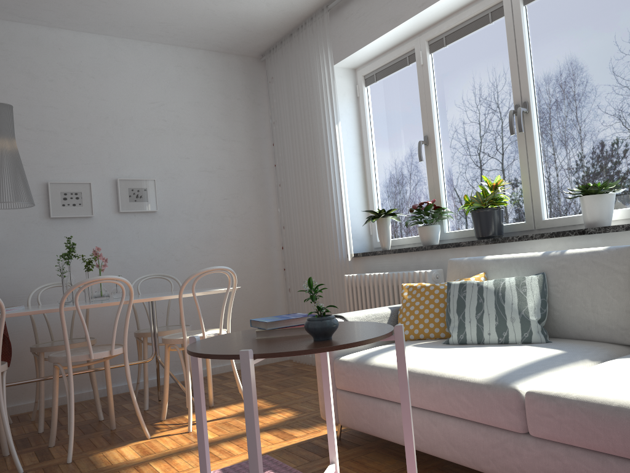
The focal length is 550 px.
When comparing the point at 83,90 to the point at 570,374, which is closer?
the point at 570,374

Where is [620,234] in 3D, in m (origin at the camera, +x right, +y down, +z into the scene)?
(1.43, -0.05, 2.56)

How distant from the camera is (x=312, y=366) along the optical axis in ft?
15.5

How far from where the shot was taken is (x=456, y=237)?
12.1ft

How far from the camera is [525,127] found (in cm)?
319

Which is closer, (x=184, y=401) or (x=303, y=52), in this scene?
(x=184, y=401)

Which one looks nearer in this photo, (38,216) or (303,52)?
(38,216)

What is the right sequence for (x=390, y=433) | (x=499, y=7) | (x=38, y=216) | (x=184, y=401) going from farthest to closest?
(x=38, y=216)
(x=184, y=401)
(x=499, y=7)
(x=390, y=433)

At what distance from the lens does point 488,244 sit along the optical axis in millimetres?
3156

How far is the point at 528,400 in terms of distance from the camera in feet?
5.60

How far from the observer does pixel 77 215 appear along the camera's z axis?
13.9ft

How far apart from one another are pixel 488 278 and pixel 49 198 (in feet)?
10.6

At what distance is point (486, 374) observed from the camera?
191cm

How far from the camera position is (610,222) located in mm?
2691

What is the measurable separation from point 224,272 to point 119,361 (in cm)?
169

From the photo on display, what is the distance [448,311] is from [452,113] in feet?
5.56

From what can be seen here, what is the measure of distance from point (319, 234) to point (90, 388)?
2.16m

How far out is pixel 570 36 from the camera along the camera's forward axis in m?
2.98

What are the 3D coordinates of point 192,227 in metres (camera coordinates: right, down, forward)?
(-1.07, -0.16, 4.77)

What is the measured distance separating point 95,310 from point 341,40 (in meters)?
2.86

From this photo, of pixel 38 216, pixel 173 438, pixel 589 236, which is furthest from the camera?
pixel 38 216

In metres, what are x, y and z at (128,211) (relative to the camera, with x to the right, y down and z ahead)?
(-1.51, -0.28, 4.44)

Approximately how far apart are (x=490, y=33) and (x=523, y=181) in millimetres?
970
